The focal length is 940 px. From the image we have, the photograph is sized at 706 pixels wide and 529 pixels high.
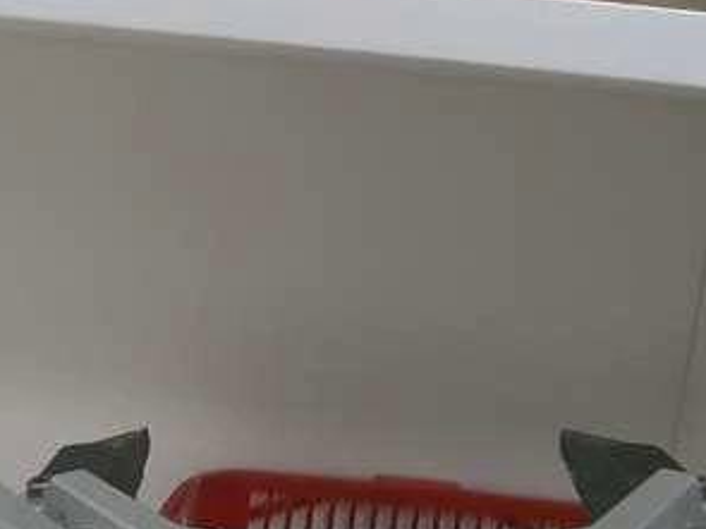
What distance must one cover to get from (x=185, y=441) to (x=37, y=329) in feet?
0.326

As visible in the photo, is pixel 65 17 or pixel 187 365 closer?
pixel 65 17

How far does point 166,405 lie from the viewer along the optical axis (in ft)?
1.641

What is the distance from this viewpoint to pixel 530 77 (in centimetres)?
25.4

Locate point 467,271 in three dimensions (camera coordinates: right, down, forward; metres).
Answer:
(0.059, 0.003, 0.485)

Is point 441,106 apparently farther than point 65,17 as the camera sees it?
Yes

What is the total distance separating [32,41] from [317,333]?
0.683ft

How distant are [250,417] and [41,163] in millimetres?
172

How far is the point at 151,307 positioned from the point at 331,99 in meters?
0.143

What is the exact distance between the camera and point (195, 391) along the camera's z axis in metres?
0.499

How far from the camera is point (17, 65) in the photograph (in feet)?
1.526

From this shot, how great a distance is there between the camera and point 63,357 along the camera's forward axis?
0.495 m

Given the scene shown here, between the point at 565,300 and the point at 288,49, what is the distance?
287 mm

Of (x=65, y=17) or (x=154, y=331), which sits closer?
(x=65, y=17)

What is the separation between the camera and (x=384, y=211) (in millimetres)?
478

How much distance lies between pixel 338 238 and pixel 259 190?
0.155ft

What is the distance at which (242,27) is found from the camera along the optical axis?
0.229 meters

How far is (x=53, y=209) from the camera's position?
1.573 feet

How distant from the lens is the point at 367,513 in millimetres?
497

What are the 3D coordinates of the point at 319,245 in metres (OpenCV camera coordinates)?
(-0.017, -0.010, 0.482)

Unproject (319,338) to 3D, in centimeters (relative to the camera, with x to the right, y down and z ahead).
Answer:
(-1.8, 3.8, 49.2)
